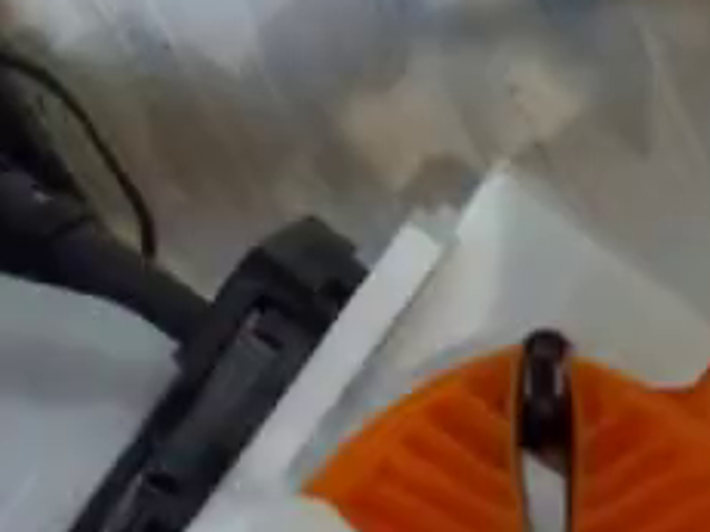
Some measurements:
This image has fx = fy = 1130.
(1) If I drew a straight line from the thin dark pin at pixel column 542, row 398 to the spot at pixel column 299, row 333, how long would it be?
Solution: 0.054 meters
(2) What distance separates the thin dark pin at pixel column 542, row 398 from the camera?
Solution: 0.165 meters
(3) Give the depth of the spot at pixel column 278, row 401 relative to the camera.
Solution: 0.200 meters
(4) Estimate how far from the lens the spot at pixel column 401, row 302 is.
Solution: 0.193 meters
